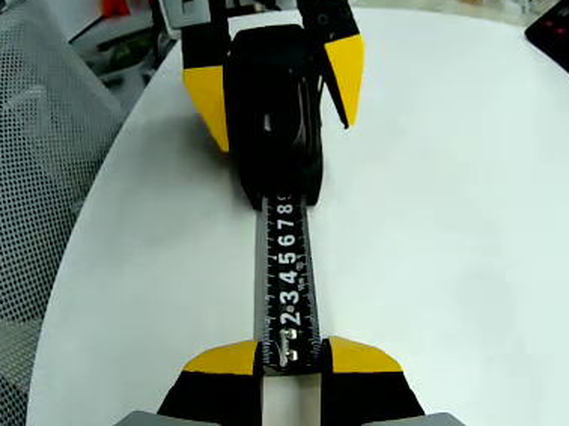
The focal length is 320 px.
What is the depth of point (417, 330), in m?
0.125
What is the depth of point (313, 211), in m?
0.177
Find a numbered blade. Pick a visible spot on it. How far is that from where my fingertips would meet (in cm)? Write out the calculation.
Where the fingertips would meet: pixel (302, 327), depth ≈ 12.5 cm
Numbered blade: pixel (291, 322), depth ≈ 12.1 cm
Ahead = object depth − fingertip depth = 12.1 − 12.5 = -0.4 cm
Right of the fingertips ≈ -0.5 cm
Down from the fingertips ≈ -0.5 cm
Straight-line distance = √(ahead² + right² + down²) = √((-0.4)² + (-0.5)² + (-0.5)²) = 0.8 cm
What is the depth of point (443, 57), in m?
0.315
